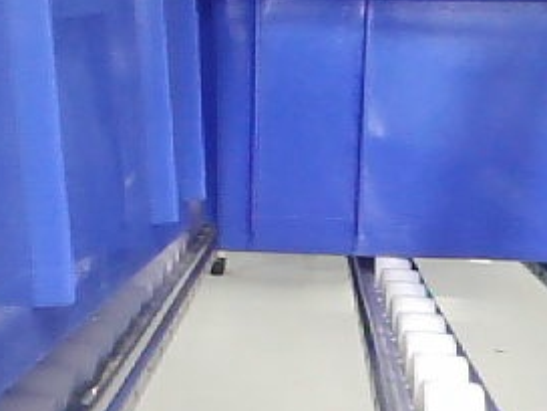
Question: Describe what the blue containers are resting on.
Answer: They appear to rest on roller tracks above a pale, plain surface.

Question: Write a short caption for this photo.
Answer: Blue plastic bins on a roller rack

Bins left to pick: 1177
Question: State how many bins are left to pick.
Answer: There are 1177 bins left to pick.

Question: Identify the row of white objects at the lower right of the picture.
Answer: It is a row of white rollers set in a track.

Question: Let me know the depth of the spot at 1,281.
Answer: 27.2 centimetres

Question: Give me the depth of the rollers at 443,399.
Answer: 47.9 centimetres

